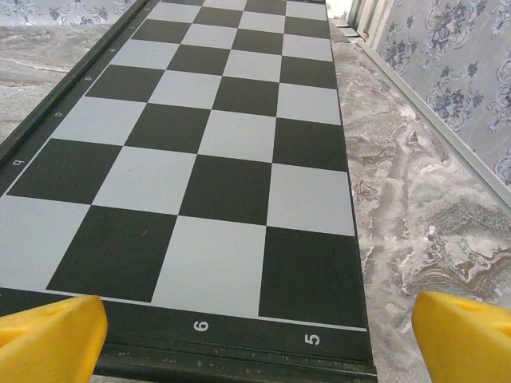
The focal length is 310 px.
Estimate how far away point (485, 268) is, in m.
0.179
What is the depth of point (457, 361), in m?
0.074
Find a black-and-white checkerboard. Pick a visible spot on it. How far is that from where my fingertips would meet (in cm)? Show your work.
Where the fingertips would meet: at (260, 309), depth ≈ 9.3 cm
Black-and-white checkerboard: at (185, 187), depth ≈ 14.9 cm
Ahead = object depth - fingertip depth = 14.9 - 9.3 = 5.6 cm
Right of the fingertips ≈ -3.5 cm
Down from the fingertips ≈ -3.8 cm
Distance = sqrt(ahead^2 + right^2 + down^2) = sqrt(5.6^2 + (-3.5)^2 + (-3.8)^2) = 7.6 cm
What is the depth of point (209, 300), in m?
0.115
